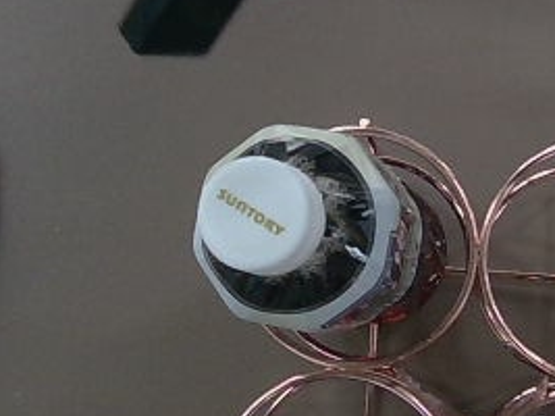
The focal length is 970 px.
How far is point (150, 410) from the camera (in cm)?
45.3
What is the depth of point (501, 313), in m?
0.45
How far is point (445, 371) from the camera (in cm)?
44.9
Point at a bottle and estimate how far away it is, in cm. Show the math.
Location: (312, 240)
Endpoints: (305, 331), (337, 134)
Apparent span = √((337 − 305)² + (331 − 134)²) = 200 px
Actual span ≈ 6.0 cm
Distance = focal length × actual span ÷ apparent span = 970 × 6.0 ÷ 200 = 29.1 cm
